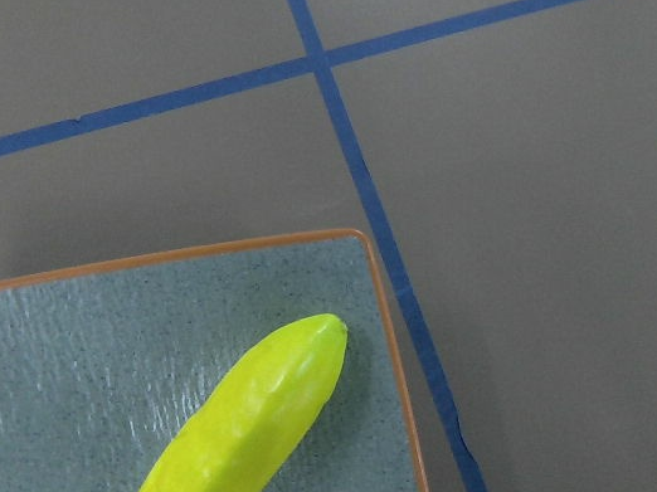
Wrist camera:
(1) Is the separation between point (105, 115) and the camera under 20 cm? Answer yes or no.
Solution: no
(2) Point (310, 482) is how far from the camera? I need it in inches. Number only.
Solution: 9
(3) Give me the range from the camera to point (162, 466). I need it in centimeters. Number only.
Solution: 21
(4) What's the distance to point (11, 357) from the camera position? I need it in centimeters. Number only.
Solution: 23
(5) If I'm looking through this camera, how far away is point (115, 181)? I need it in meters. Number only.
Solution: 0.31
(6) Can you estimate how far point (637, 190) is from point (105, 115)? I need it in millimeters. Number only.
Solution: 305
